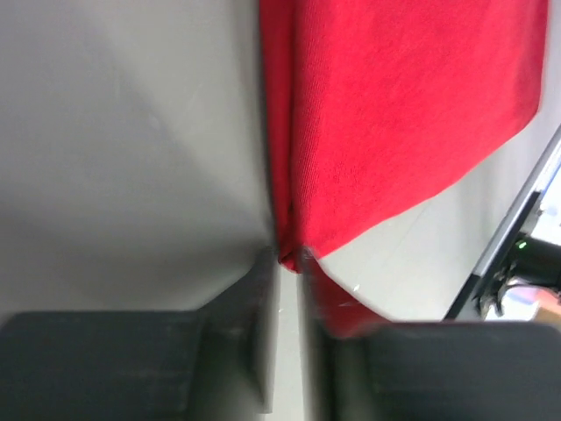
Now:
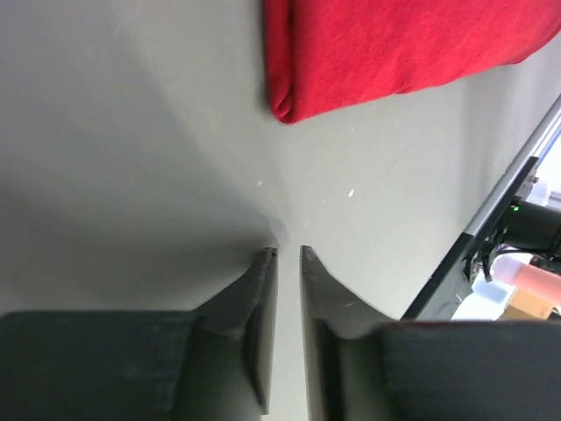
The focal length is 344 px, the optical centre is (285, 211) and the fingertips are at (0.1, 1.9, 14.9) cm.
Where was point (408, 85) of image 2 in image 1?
[401, 209]
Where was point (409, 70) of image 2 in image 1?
[399, 202]
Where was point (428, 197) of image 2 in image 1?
[429, 263]
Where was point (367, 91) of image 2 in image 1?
[364, 225]
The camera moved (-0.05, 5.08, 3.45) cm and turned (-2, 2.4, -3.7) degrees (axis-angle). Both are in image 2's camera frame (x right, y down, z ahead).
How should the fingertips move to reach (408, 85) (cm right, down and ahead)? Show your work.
In image 1: (401, 209)
Lens distortion: small
Without the rotation = (401, 209) rotated by (2, -2.4, 3.7) degrees = (385, 204)
Disparity in y = 204 - 85 = 119 px
Pixels from centre = 204 - 211 = -7 px
Depth = (focal length × move down - pixels from centre × move ahead) / disparity = (344 × 5.08 - (-7) × 3.45) / 119 = (1747.52 - (-24.15)) / 119 = 1771.67 / 119 = 14.9 cm
Right of the camera = (x - centre x) × depth / focal length = (408 - 285) × 14.9 / 344 = 5.3 cm
Down from the camera = (y - centre y) × depth / focal length = (85 - 211) × 14.9 / 344 = -5.5 cm
From the fingertips = (right, down, depth) - fingertips = (5.3, -5.5, 14.9) - (0.1, 1.9, 14.9) = (5.2, -7.4, 0.0) cm
Between the fingers? no
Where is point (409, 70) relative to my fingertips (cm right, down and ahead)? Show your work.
In image 1: (399, 202)
Lens distortion: small
Without the rotation = (399, 202) rotated by (2, -2.4, 3.7) degrees = (384, 197)
Disparity in y = 197 - 70 = 127 px
Pixels from centre = 197 - 211 = -14 px
Depth = (focal length × move down - pixels from centre × move ahead) / disparity = (344 × 5.08 - (-14) × 3.45) / 127 = (1747.52 - (-48.3)) / 127 = 1795.82 / 127 = 14.1 cm
Right of the camera = (x - centre x) × depth / focal length = (409 - 285) × 14.1 / 344 = 5.1 cm
Down from the camera = (y - centre y) × depth / focal length = (70 - 211) × 14.1 / 344 = -5.8 cm
From the fingertips = (right, down, depth) - fingertips = (5.1, -5.8, 14.1) - (0.1, 1.9, 14.9) = (5.0, -7.7, -0.8) cm
Between the fingers? no
